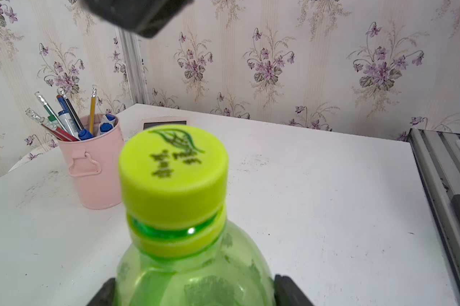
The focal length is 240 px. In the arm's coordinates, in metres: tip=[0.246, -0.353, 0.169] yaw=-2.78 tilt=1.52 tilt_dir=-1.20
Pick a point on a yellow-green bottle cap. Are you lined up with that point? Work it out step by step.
Yellow-green bottle cap: pixel (173, 170)
Spot straight below the gripper: (200, 288)
Error right in the image ≈ -0.004 m
Error up in the image ≈ -0.004 m
Image right, in the arm's axes = (cos(yaw), sin(yaw)) = (cos(-2.78), sin(-2.78)) = (-0.935, -0.354)
Image up, in the arm's axes = (-sin(yaw), cos(yaw)) = (0.354, -0.935)
Move = error right · image right + error up · image up = -0.004 · (-0.935, -0.354) + (-0.004) · (0.354, -0.935) = (0.002, 0.005) m
Goal = tip + move = (0.246, -0.353) + (0.002, 0.005) = (0.248, -0.348) m
Distance to move = √(0.002² + 0.005²) = 0.005 m
Lined up (within 0.02 m)? 0.005 < 0.02, so yes
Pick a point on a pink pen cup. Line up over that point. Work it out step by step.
Pink pen cup: pixel (92, 163)
Spot straight below the gripper: (200, 288)
Error right in the image ≈ -0.158 m
Error up in the image ≈ 0.233 m
Image right, in the arm's axes = (cos(yaw), sin(yaw)) = (cos(-2.78), sin(-2.78)) = (-0.935, -0.354)
Image up, in the arm's axes = (-sin(yaw), cos(yaw)) = (0.354, -0.935)
Move = error right · image right + error up · image up = -0.158 · (-0.935, -0.354) + 0.233 · (0.354, -0.935) = (0.230, -0.162) m
Goal = tip + move = (0.246, -0.353) + (0.230, -0.162) = (0.476, -0.515) m
Distance to move = √(0.230² + (-0.162)²) = 0.281 m
Lined up to begin with (within 0.02 m)? 0.281 ≥ 0.02, so no
